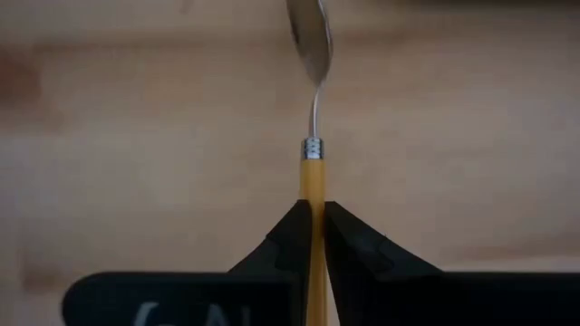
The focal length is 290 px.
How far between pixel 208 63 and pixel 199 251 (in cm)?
10.7

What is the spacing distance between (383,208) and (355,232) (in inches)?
4.02

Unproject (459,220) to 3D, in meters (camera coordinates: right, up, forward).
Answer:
(0.101, -0.033, 0.175)

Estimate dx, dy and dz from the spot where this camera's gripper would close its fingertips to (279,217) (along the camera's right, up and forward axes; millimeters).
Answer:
(-18, -11, 63)

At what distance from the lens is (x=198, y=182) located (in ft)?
0.549

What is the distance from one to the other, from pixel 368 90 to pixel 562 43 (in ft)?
0.373

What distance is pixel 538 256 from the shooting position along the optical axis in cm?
18.0

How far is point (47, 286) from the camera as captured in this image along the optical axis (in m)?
0.173

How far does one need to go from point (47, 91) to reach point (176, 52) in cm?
7.2

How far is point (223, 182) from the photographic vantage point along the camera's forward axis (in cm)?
16.8

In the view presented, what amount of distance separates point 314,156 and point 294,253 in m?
0.044

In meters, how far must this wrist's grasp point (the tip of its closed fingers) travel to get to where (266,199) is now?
0.066

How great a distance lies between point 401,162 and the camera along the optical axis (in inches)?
6.63

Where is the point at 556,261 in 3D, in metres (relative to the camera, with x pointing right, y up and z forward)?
(0.165, -0.059, 0.181)

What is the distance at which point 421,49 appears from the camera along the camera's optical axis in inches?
6.25

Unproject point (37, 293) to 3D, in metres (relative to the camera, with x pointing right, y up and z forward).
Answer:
(-0.152, -0.076, 0.173)

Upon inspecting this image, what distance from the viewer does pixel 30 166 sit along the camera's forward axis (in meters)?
0.163

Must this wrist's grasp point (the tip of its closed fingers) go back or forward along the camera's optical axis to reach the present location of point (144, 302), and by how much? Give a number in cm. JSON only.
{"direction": "back", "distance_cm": 7.5}

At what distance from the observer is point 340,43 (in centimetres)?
15.7

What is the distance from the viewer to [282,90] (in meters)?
0.160

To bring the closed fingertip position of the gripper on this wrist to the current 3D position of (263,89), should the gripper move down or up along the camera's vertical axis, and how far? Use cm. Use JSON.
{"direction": "up", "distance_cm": 6.1}

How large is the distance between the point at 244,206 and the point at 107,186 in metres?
0.079
